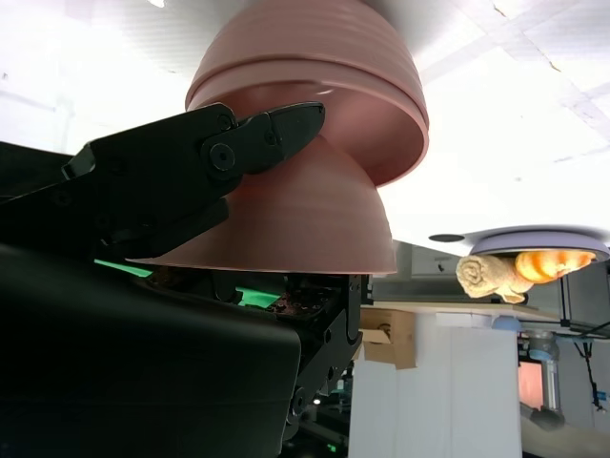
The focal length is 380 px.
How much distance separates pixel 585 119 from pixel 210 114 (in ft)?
0.965

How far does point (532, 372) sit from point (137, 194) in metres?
2.466

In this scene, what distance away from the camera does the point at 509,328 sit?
171.2 cm

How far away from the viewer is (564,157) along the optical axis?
0.328 metres

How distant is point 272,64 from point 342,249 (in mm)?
67

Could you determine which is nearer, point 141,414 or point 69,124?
point 141,414

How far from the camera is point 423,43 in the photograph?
0.701 feet

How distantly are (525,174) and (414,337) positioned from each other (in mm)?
1909

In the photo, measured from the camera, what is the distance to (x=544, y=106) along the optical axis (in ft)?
0.856

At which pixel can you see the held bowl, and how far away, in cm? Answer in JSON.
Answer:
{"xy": [286, 216], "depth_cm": 13.3}

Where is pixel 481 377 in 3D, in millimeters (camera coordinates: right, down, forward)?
(853, 715, 1826)

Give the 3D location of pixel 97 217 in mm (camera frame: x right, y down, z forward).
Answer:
(-43, -3, 77)

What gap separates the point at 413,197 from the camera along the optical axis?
1.472 feet

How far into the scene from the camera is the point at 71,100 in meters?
0.294

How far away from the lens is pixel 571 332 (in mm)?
1670

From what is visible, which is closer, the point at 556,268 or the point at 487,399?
the point at 556,268

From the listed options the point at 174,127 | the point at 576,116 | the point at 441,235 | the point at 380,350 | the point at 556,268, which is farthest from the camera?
the point at 380,350

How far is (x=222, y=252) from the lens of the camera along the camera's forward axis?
5.12 inches
